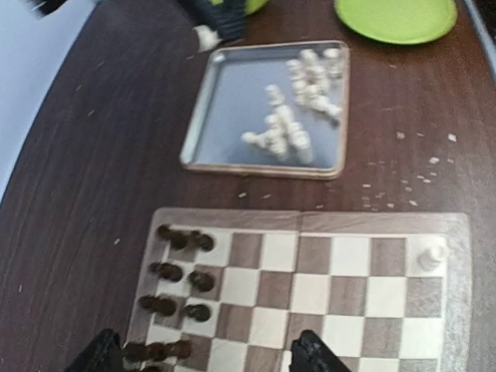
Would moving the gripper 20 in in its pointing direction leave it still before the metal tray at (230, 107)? No
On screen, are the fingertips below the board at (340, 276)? Yes.
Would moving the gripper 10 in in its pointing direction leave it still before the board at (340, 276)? No
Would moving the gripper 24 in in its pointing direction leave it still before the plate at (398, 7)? No
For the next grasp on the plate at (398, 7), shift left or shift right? right
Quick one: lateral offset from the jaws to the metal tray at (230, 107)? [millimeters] My estimate is 28 mm to the right.
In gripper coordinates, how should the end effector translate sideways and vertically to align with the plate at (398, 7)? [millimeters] Move the gripper 240 mm to the right and 136 mm up.
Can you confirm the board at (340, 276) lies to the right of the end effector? Yes
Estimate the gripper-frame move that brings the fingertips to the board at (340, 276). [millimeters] Measured from the fingertips in gripper coordinates, the board at (340, 276) lies 102 mm to the right, 81 mm down and 120 mm forward.
